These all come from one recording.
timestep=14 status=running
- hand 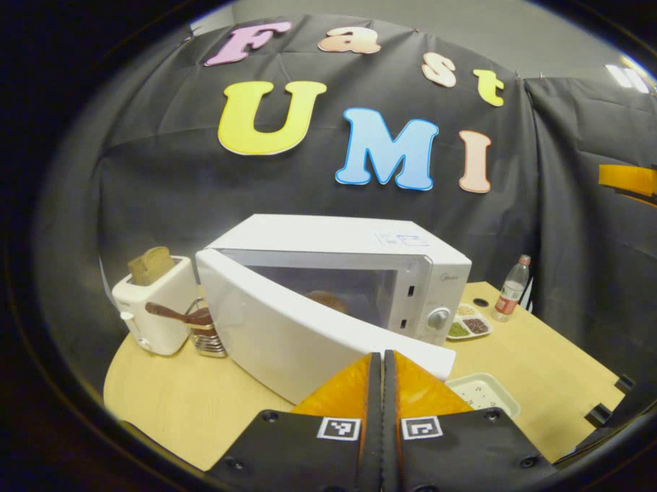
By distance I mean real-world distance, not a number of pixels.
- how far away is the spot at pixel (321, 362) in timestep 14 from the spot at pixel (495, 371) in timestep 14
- ~17.3 in
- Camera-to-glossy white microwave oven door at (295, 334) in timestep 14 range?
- Somewhere near 7.4 in.
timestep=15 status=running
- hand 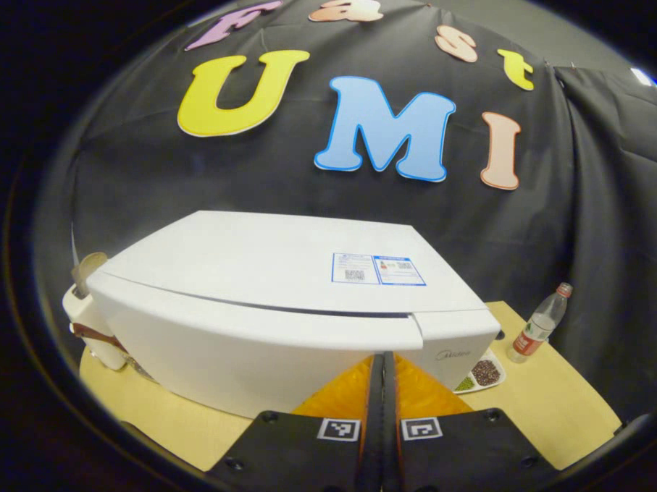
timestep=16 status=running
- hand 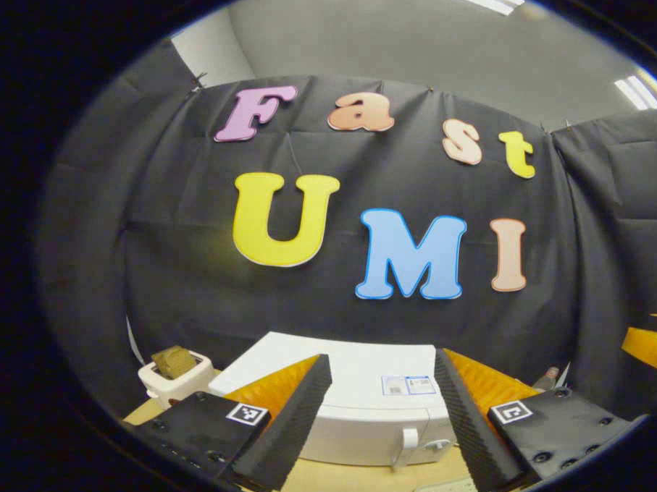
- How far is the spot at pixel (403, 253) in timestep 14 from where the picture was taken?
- Maybe 13.9 in.
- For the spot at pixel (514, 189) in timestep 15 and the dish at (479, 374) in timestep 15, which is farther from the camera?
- The spot at pixel (514, 189) in timestep 15, I'd say.
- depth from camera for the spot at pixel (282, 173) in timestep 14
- I'd say 26.6 in.
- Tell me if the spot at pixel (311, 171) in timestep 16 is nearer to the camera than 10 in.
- No.
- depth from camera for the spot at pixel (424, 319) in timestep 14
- 14.4 in.
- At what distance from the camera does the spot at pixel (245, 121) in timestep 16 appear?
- About 30.7 in.
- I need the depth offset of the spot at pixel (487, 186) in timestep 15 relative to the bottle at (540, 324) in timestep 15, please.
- Around 10.2 in deeper.
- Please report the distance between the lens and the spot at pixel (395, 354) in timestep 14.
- I'd estimate 5.0 in.
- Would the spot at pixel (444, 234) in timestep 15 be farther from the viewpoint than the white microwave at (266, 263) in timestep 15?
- Yes.
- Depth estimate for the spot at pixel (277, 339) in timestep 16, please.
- I'd estimate 20.5 in.
